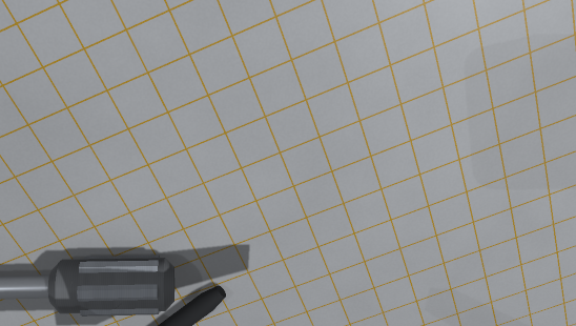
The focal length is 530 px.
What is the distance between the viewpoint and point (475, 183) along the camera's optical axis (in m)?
0.187

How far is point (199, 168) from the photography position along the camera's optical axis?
168 mm

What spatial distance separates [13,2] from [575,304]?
0.225m

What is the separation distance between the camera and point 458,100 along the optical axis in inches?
6.79

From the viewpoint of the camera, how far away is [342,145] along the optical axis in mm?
173

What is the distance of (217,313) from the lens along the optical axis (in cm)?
19.5

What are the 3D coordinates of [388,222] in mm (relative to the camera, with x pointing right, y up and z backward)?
(34, -21, -189)

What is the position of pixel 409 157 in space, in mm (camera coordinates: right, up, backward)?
(39, 2, -179)

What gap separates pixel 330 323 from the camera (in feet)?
0.674

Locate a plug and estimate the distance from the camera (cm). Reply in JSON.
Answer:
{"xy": [176, 324], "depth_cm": 18.6}

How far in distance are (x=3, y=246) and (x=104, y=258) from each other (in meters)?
0.034

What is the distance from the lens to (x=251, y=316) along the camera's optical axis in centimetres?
19.8

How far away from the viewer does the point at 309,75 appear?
0.528ft

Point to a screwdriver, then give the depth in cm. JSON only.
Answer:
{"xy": [69, 286], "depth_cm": 16.0}
